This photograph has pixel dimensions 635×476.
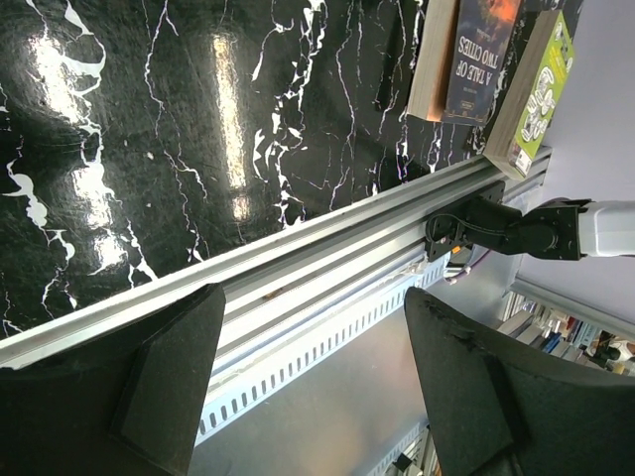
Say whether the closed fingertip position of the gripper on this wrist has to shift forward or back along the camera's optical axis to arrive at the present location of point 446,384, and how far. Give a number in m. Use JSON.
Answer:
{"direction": "back", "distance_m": 0.047}

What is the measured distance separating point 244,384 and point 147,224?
18.3 centimetres

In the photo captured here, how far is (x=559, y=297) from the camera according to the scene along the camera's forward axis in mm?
785

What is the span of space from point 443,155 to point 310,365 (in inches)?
11.26

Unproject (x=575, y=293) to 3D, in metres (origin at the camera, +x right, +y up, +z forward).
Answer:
(0.513, -0.103, 0.765)

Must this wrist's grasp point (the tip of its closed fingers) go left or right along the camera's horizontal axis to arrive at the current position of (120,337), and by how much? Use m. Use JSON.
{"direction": "left", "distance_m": 0.044}

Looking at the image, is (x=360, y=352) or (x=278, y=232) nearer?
(x=278, y=232)

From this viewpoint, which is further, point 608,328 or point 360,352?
point 608,328

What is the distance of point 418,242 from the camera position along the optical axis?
49.0cm

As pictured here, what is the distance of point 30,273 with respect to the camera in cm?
20.4

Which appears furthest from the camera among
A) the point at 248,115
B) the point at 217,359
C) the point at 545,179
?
the point at 545,179

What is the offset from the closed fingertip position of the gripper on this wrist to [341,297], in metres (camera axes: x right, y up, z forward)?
(0.026, -0.039, 0.260)

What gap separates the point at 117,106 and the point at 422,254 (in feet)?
1.278

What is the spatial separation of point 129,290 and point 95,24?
150 mm

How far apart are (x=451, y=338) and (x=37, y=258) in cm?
21.3

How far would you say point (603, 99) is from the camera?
633mm

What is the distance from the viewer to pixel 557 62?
1.759ft

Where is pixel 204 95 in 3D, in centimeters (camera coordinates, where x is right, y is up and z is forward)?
(-7.0, 9.0, 23.7)

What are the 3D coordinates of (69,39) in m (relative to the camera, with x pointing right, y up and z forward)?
(-0.119, 0.097, 0.182)

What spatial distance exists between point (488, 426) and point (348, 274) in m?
0.327

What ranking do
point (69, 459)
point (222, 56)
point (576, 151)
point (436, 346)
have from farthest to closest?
point (576, 151) → point (222, 56) → point (436, 346) → point (69, 459)

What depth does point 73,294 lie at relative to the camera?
0.223 m

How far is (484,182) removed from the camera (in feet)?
1.839

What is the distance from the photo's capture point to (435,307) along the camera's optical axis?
0.115 meters

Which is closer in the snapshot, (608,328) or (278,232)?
(278,232)

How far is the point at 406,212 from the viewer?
0.443 metres

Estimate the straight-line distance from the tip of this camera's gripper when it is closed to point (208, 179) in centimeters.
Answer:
14.4
